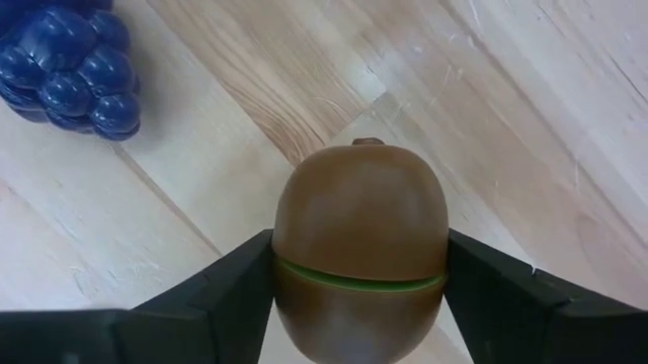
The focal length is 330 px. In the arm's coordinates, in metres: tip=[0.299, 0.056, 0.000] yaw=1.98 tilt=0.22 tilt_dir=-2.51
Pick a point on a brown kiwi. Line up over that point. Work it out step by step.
Brown kiwi: pixel (360, 257)
Going straight down, the gripper lands at: (357, 240)
Error right in the image ≈ -0.001 m
Error up in the image ≈ 0.005 m (measured parallel to the ground, though from here the point appears below the landing spot)
Image right, in the arm's axes = (cos(yaw), sin(yaw)) = (cos(1.98), sin(1.98)) = (-0.398, 0.917)
Image up, in the arm's axes = (-sin(yaw), cos(yaw)) = (-0.917, -0.398)
Move = error right · image right + error up · image up = -0.001 · (-0.398, 0.917) + 0.005 · (-0.917, -0.398) = (-0.004, -0.003) m
Target = tip + move = (0.299, 0.056) + (-0.004, -0.003) = (0.295, 0.053) m
Length of the move = √((-0.004)² + (-0.003)²) = 0.005 m
Lined up before the move (within 0.02 m)? 0.005 < 0.02, so yes
